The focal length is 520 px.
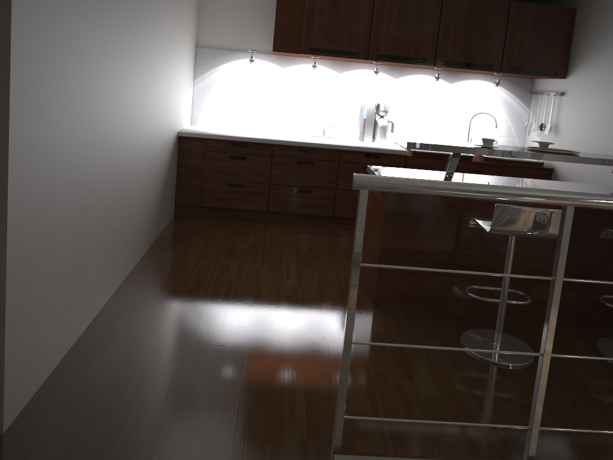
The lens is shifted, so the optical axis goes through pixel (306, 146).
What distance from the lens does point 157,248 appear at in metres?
3.96

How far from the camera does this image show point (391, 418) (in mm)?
2187

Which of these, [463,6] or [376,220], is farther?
[463,6]

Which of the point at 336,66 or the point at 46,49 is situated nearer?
the point at 46,49

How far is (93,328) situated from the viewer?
2.70 metres

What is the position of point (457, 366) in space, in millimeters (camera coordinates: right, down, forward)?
(763, 1114, 2646)

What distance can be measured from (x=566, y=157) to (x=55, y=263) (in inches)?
106

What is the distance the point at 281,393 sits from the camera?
7.50ft

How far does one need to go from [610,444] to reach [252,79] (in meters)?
4.11

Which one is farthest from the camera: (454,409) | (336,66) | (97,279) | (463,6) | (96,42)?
(336,66)

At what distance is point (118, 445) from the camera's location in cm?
189

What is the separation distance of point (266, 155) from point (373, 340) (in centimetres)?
230

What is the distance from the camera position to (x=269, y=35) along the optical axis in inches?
209

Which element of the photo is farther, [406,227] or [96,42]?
[406,227]

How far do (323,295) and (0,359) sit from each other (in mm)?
1943

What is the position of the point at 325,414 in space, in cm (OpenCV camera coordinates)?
(8, 111, 217)

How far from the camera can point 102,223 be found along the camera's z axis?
9.21 feet

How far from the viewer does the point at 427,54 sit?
4.75m

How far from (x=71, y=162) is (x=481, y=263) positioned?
2407 millimetres

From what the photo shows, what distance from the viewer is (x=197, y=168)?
4.81 metres

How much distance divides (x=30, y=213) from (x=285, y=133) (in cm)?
349

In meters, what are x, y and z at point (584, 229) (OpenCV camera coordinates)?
(1.72, 0.51, 3.24)

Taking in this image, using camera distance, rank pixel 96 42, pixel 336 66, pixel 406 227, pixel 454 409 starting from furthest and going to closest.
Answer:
pixel 336 66 → pixel 406 227 → pixel 96 42 → pixel 454 409
